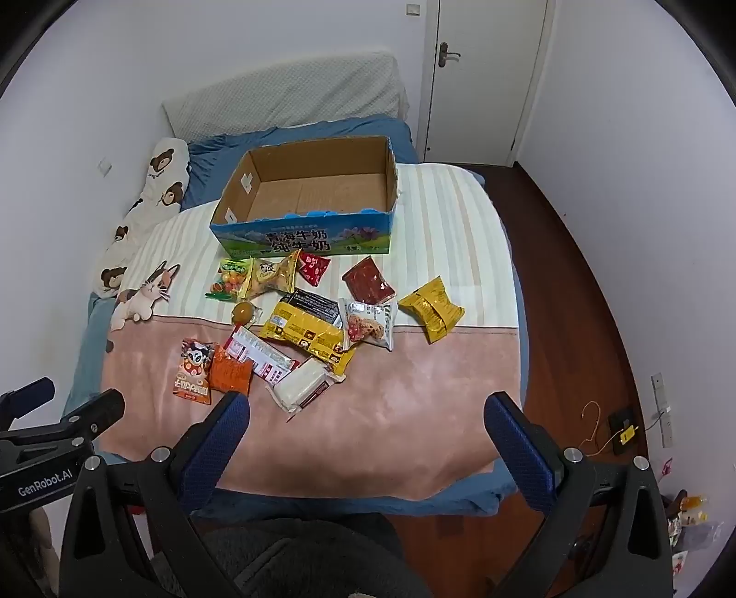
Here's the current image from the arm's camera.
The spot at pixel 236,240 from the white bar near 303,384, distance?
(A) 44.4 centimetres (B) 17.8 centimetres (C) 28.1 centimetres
C

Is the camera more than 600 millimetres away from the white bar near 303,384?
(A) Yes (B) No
B

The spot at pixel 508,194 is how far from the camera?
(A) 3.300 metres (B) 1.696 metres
B

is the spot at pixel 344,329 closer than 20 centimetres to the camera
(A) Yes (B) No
B

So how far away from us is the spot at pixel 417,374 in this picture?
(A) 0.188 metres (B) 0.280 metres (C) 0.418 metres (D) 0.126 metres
C

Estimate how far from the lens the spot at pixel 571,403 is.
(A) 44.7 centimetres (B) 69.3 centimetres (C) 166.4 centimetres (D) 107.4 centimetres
D

